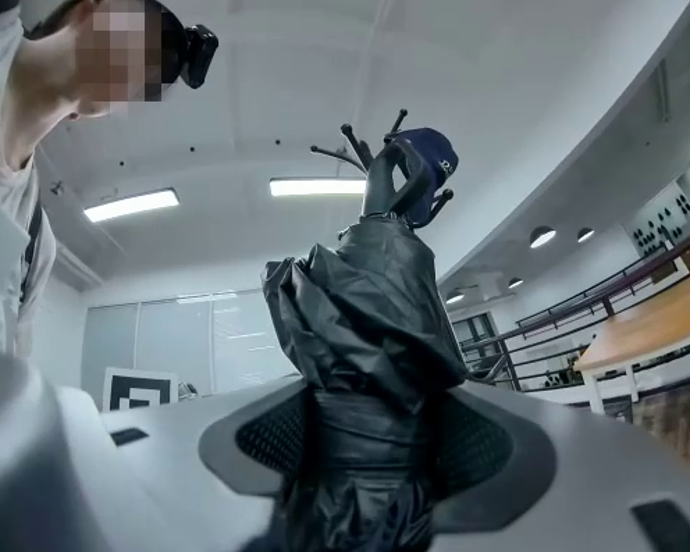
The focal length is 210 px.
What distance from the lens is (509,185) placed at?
1.91 m

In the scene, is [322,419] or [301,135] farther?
[301,135]

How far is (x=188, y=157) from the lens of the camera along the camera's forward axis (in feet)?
7.37

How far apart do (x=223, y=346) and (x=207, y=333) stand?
0.950 feet

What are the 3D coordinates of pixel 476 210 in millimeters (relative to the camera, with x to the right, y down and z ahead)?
(1801, -904, 2480)

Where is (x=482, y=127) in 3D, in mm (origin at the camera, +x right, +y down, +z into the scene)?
(1708, -1916, 1983)

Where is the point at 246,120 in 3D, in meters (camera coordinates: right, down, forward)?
(-1.243, -1.867, 2.108)

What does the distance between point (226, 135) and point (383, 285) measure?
3.15m

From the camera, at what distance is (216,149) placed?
7.600ft

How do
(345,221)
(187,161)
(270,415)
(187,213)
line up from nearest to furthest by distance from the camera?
(270,415) < (187,161) < (187,213) < (345,221)

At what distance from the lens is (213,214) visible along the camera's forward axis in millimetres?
2888

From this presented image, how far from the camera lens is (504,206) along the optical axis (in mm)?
2056

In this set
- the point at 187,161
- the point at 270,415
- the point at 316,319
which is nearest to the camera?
the point at 270,415

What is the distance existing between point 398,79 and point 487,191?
181.3cm

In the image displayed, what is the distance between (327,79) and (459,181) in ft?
7.29

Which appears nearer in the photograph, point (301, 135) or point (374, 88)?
point (374, 88)

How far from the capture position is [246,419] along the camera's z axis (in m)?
0.06

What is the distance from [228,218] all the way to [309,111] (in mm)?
1947

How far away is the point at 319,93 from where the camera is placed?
6.589 feet

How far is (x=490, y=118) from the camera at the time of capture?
1.83 m

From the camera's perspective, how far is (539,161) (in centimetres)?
148.2

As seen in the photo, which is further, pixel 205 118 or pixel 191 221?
pixel 191 221

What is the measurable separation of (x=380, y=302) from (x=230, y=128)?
3.11 m
